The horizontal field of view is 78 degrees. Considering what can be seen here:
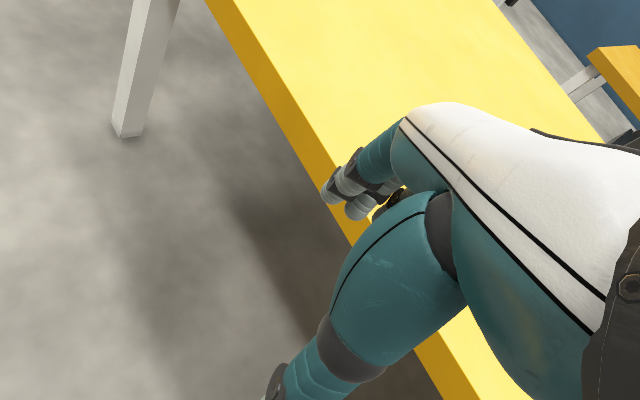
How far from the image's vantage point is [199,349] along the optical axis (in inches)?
42.99

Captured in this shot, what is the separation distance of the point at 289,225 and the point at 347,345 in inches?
53.22

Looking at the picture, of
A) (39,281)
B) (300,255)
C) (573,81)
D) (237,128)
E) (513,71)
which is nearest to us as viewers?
(39,281)

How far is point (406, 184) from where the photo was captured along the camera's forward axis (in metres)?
0.121

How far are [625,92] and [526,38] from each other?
268.9 cm

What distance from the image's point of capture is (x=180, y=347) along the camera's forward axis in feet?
3.511

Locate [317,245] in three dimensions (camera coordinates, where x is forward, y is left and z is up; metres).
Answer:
(1.471, 0.009, -0.169)

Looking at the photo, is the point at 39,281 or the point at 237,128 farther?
the point at 237,128

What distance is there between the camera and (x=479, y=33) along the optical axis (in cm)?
113.6

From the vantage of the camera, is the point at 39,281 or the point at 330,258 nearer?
the point at 39,281

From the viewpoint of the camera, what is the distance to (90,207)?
44.27 inches

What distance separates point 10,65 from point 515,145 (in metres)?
1.542

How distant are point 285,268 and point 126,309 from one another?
502mm

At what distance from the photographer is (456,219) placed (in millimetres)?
80

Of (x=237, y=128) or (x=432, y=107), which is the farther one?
(x=237, y=128)

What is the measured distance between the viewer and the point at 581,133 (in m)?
1.173

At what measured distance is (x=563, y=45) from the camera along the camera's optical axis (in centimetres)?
485.6

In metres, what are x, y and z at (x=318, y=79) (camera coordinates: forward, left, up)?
(0.637, 0.002, 0.194)

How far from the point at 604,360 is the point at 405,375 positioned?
1498 mm

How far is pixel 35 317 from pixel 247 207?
2.190 feet

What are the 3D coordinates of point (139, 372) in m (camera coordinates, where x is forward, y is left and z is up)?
(0.995, 0.453, -0.433)

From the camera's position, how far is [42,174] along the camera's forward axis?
3.614 ft

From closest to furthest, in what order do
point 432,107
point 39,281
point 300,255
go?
point 432,107, point 39,281, point 300,255
